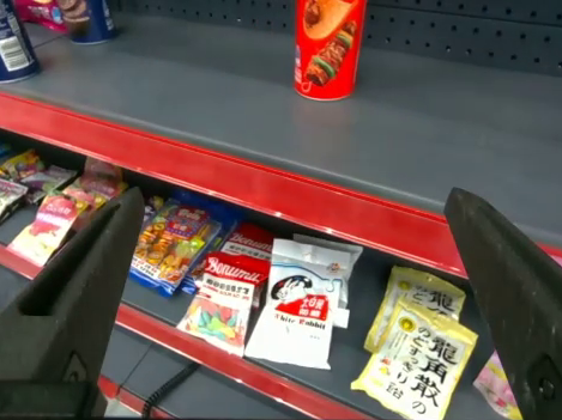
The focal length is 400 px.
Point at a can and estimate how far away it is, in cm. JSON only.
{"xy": [328, 18], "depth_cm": 35.8}
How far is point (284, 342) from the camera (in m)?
0.65
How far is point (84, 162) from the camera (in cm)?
103.0
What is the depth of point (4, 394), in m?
0.06
